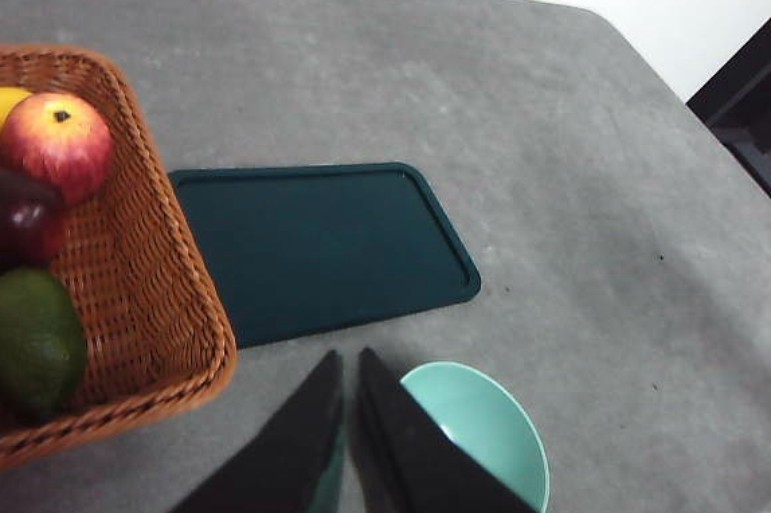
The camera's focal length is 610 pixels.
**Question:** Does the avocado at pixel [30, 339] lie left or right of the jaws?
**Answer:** Left

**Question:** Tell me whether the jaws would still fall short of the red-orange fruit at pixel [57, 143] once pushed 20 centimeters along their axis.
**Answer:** Yes

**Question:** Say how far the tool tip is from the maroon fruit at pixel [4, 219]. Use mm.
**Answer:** Roughly 310 millimeters

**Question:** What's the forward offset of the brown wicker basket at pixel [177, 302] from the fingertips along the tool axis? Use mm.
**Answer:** Roughly 240 millimeters

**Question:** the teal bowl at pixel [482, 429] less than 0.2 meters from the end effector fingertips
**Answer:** No

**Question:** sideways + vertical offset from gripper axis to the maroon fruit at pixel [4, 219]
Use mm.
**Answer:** Left by 202 millimeters, down by 53 millimeters

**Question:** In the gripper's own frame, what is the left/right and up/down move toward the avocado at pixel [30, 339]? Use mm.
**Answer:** Left by 171 millimeters, down by 101 millimeters

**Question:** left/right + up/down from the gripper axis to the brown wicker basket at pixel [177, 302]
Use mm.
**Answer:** Left by 111 millimeters, down by 113 millimeters

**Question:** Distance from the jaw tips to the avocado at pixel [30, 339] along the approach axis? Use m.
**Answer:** Roughly 0.177 meters

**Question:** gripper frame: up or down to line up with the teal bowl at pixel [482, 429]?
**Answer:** Down

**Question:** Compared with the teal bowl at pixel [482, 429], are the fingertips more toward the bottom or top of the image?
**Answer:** Top

